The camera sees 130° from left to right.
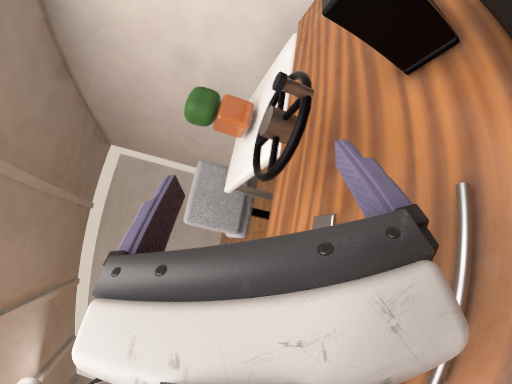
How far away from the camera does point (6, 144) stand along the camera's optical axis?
1.003 metres

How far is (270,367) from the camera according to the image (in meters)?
0.036

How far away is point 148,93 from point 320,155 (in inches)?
87.31

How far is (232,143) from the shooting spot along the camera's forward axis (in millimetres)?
2896

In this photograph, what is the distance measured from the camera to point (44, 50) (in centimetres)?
105.8

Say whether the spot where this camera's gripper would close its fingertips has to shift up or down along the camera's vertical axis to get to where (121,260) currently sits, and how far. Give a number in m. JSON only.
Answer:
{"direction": "down", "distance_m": 0.041}

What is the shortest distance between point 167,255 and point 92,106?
3312 millimetres

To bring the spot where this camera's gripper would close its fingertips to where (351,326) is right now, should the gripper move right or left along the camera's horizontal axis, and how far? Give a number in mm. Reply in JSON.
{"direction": "right", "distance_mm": 21}

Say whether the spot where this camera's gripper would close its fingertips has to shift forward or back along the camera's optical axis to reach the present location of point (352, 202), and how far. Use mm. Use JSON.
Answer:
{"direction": "forward", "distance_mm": 154}

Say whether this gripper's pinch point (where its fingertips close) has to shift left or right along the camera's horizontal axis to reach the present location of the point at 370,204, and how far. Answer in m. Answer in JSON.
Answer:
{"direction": "right", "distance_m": 0.053}

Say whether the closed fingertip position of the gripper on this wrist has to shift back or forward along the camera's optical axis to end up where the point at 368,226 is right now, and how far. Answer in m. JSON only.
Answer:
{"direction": "back", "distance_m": 0.092}

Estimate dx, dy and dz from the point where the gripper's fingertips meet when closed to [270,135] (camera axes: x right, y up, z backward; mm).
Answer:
(20, 58, -134)

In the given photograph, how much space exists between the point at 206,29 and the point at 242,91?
2.270 ft

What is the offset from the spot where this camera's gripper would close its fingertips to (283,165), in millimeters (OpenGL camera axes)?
(31, 14, -94)

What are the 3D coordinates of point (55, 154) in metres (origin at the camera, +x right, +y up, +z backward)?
(-2.314, 0.433, -1.863)

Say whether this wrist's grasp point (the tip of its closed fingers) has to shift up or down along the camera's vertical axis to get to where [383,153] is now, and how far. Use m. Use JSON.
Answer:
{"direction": "up", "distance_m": 0.036}

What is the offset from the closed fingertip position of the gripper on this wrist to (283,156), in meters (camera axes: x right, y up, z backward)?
(0.030, 0.023, -0.087)

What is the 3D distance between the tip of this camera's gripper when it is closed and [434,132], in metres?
0.209

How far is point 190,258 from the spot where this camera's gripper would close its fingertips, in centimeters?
9.5

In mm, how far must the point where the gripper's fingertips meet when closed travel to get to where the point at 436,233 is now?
186
